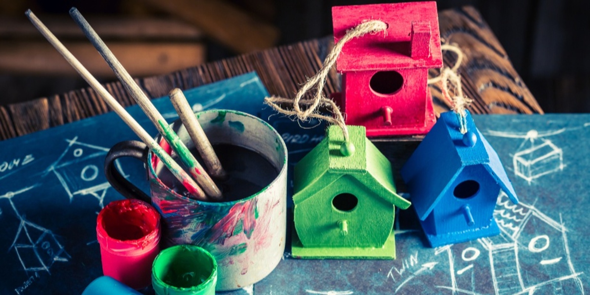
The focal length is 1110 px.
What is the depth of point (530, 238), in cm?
75.3
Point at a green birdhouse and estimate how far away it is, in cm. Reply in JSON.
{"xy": [345, 200], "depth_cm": 74.5}
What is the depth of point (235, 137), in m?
0.725
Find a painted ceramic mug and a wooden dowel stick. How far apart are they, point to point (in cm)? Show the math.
Painted ceramic mug: pixel (230, 219), depth ≈ 66.7 cm
Wooden dowel stick: pixel (149, 108), depth ≈ 65.7 cm
Gap across the image ≈ 8.2 cm
Depth gap = 66.7 - 65.7 = 1.0 cm
Straight-line distance = sqrt(gap across the image^2 + depth gap^2) = sqrt(8.2^2 + 1.0^2) = 8.3 cm
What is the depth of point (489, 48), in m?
0.919
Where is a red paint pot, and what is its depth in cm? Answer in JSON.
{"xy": [128, 240], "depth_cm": 67.3}
